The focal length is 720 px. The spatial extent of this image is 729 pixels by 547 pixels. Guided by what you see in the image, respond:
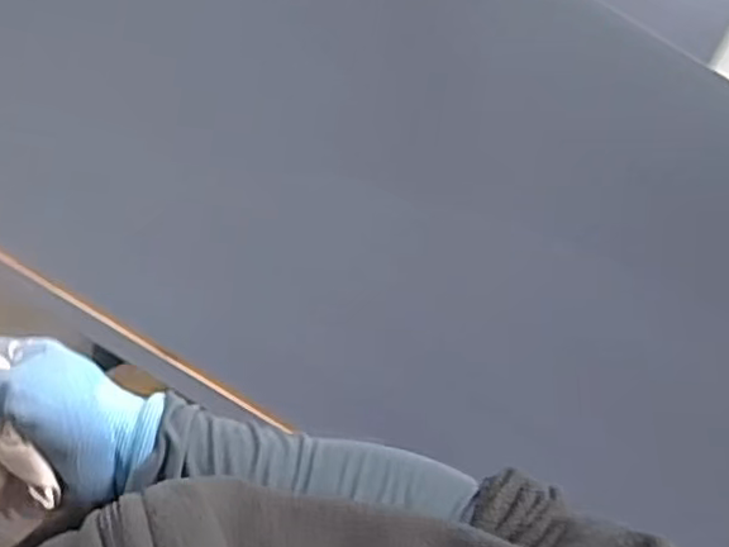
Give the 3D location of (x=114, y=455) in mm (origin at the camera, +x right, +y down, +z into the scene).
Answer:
(-132, 92, 381)

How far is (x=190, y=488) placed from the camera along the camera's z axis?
31.0 centimetres

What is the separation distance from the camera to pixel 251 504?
0.998 feet

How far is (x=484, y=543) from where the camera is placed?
0.264 meters

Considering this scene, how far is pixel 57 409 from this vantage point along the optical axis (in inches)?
14.46

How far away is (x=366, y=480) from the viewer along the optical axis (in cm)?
39.2

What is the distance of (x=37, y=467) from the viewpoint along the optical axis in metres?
0.377

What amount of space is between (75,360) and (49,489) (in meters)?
0.066

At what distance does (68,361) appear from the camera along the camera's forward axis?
0.394 m

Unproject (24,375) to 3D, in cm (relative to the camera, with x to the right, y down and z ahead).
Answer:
(-17.9, 5.2, 37.1)

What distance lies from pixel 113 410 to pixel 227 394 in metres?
0.174

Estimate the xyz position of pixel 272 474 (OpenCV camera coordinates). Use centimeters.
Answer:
(-5.0, 10.0, 38.7)

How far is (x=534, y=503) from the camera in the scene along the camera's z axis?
379 mm

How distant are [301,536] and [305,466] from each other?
0.105 meters

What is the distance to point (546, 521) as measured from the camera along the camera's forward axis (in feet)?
1.214
